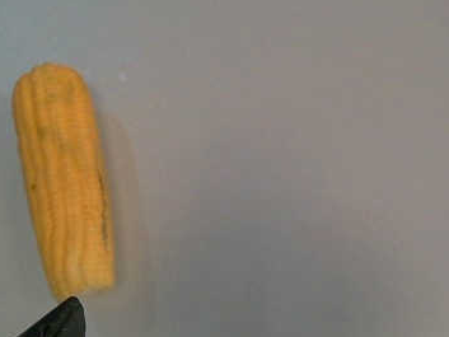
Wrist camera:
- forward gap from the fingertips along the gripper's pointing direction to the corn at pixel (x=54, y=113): 19.9 cm.
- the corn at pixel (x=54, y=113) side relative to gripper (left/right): Left.
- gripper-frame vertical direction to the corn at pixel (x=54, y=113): Down.
